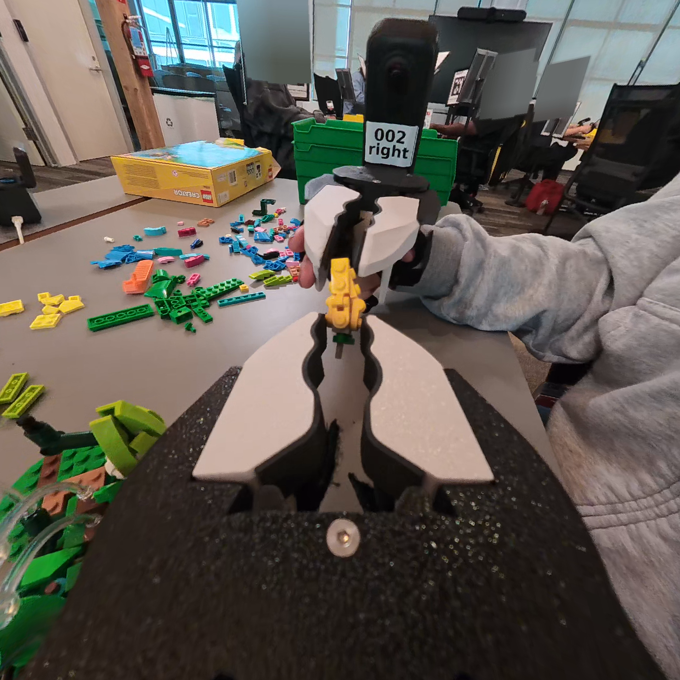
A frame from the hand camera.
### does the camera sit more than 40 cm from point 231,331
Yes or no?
No

